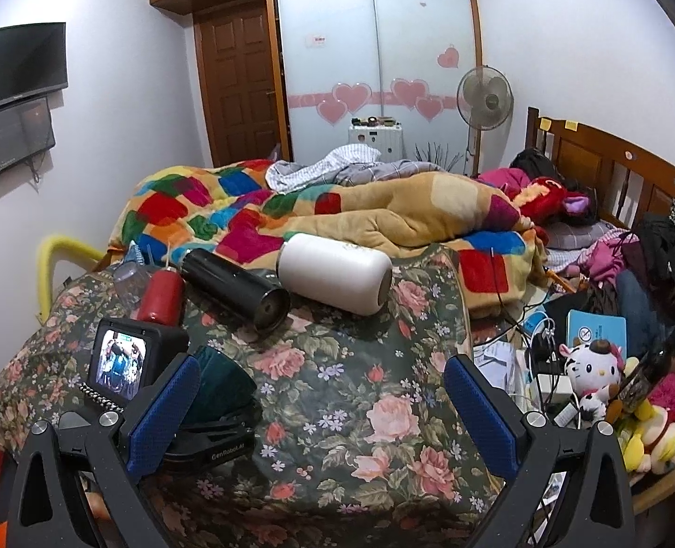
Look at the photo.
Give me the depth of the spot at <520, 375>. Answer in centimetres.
45.8 cm
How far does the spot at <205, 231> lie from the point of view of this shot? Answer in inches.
32.5 in
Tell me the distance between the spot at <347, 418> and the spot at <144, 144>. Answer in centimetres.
230.7 cm
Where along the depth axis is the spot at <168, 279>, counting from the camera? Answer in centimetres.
37.5 cm
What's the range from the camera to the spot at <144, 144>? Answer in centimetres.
166.2 cm
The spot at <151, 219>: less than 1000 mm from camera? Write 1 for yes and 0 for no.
1
